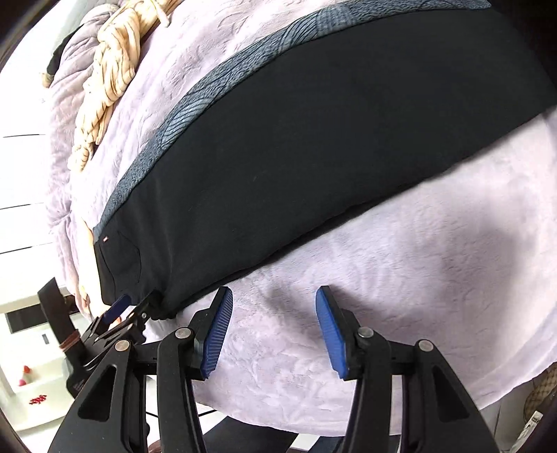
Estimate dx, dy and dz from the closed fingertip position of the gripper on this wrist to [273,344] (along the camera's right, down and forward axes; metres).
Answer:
(-0.002, 0.045, 0.017)

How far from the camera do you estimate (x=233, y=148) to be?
0.549ft

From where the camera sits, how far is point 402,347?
67mm

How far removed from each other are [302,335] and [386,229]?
0.088m

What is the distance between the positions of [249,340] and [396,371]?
124mm

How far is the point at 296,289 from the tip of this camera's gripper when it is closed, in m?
0.016

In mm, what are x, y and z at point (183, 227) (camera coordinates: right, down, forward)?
(-93, -8, 203)

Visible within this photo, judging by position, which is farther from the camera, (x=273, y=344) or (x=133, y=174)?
(x=133, y=174)

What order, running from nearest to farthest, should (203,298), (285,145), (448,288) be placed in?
(448,288) → (285,145) → (203,298)

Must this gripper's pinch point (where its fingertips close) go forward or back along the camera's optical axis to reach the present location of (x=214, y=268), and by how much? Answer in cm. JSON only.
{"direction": "forward", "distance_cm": 4.9}

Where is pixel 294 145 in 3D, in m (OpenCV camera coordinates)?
(0.014, -0.063, 0.141)

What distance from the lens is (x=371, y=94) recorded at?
0.344 feet

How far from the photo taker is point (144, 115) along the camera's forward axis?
235mm

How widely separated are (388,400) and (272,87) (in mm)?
200

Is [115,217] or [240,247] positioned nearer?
[240,247]

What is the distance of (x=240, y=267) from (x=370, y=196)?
0.351ft

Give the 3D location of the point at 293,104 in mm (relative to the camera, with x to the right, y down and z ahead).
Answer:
(13, -98, 138)

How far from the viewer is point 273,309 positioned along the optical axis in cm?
14.7

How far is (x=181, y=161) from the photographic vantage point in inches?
8.00

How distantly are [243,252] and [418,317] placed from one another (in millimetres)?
129

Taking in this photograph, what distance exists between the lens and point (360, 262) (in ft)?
0.386

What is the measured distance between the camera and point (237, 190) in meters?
0.166

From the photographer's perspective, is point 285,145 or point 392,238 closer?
point 392,238

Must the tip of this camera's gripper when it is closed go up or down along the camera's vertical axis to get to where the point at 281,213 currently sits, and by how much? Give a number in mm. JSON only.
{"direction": "up", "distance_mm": 51}

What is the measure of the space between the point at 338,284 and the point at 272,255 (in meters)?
0.052

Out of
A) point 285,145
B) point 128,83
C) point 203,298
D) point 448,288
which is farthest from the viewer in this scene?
point 128,83

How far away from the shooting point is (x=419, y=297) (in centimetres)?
9.8
